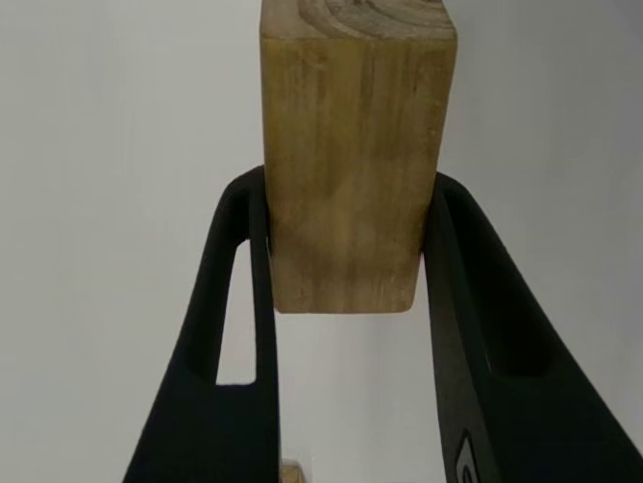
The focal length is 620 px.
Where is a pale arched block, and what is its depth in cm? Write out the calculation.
Location: (358, 101)
Endpoints: (263, 142), (440, 142)
Apparent size = 440 − 263 = 177 px
Real size ≈ 3.0 cm
Depth = focal length × real size ÷ apparent size = 620 × 3.0 ÷ 177 = 10.5 cm
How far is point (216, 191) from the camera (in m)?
0.230
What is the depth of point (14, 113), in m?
0.228
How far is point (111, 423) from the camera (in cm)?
31.6
